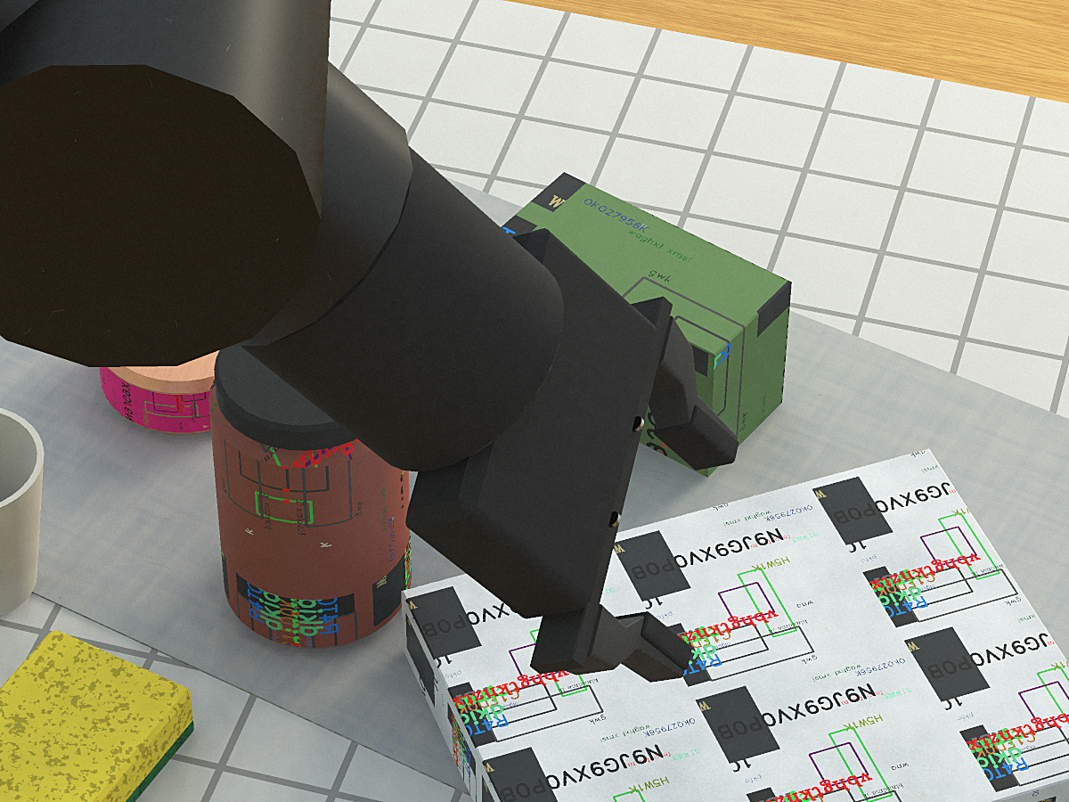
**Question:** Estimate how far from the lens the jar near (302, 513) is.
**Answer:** 1.45m

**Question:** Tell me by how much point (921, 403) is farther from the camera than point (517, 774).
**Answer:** 0.22m

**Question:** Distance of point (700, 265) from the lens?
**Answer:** 1.58m

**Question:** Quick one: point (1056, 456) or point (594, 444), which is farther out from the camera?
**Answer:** point (1056, 456)

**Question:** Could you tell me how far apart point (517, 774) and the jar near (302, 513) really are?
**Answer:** 0.15m

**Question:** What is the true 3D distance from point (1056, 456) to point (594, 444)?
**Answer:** 0.64m

